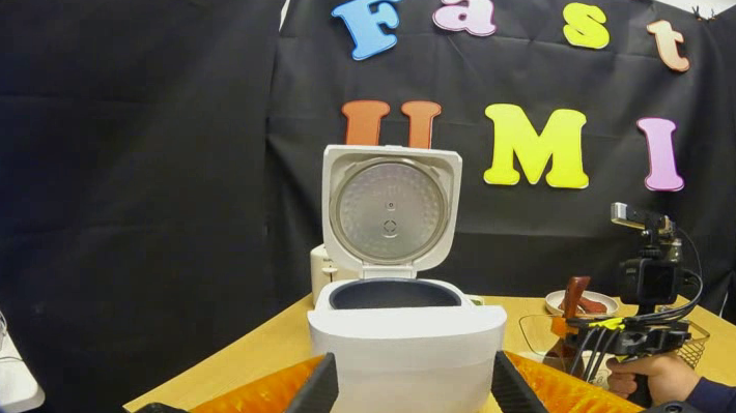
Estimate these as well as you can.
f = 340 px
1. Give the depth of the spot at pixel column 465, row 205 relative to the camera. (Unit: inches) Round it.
37 in
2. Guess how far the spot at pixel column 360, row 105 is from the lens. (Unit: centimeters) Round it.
101 cm
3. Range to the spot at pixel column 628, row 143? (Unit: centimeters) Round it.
79 cm
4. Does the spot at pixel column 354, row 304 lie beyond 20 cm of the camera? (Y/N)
Y
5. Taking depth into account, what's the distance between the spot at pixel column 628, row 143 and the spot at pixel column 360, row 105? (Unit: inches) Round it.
35 in
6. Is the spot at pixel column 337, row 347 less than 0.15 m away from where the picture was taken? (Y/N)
N
